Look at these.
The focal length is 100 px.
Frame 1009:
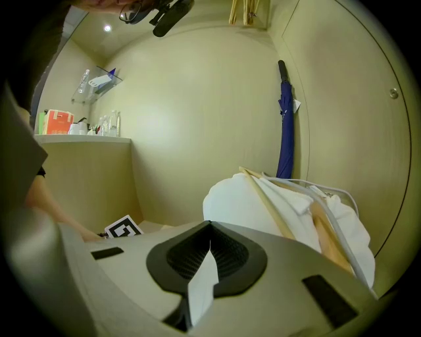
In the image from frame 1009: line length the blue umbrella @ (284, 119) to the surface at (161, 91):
623 millimetres.
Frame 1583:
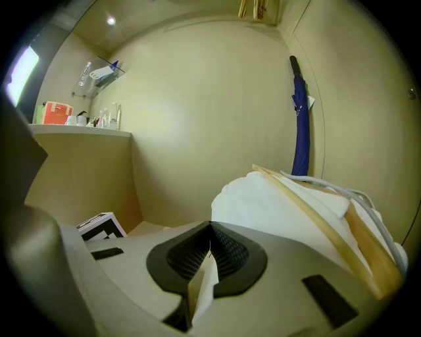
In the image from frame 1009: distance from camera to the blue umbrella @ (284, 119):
333 millimetres.
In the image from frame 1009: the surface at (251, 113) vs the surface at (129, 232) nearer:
The surface at (129, 232).
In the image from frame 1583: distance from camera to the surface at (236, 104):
358 millimetres.
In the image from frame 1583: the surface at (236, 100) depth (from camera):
355 millimetres.
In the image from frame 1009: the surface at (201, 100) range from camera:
414 millimetres.
